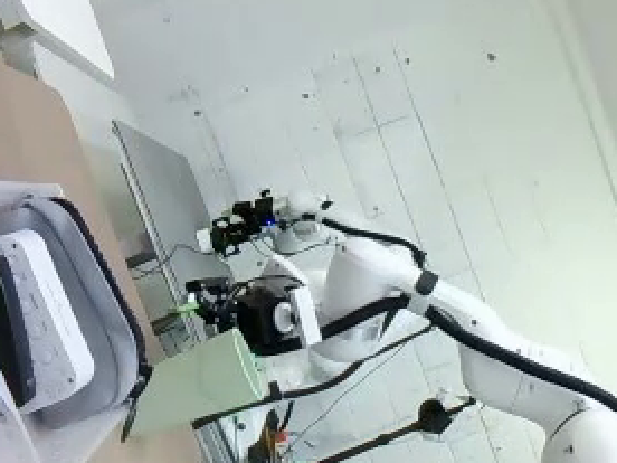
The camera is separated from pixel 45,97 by 107 cm.
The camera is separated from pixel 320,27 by 346 cm.
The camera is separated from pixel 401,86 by 346 cm.
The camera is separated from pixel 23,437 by 46 cm.
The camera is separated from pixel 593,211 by 344 cm.
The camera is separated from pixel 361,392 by 342 cm.
